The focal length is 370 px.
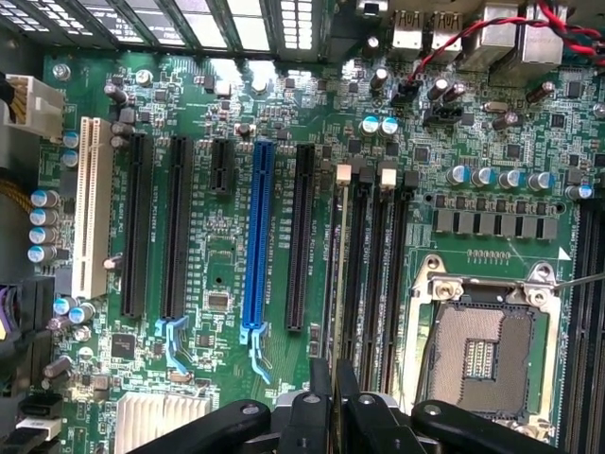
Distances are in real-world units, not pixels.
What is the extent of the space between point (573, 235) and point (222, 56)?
0.201m

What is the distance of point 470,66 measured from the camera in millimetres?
182

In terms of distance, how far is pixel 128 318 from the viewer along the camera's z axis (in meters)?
0.192

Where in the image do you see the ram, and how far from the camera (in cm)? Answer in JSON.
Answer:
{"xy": [338, 274], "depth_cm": 18.5}

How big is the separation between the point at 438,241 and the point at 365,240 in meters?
0.037

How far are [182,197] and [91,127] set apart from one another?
5.3cm

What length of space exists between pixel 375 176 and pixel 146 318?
0.138m

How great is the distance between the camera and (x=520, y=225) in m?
0.184

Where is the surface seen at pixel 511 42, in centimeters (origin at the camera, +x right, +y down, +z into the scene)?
(9.0, -8.1, 15.8)

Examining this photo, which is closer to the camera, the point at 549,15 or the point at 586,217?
the point at 549,15

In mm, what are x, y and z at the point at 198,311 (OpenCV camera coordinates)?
(-53, 41, 192)

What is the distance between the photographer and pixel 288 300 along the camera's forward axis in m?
0.186

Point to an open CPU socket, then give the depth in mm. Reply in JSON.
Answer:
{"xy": [478, 356], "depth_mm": 189}

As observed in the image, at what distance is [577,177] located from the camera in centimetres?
18.6

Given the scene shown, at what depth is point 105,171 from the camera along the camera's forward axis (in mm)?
181

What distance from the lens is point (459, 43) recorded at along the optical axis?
0.558 feet

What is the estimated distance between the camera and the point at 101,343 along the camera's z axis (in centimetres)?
19.3

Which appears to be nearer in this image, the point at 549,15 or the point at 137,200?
the point at 549,15
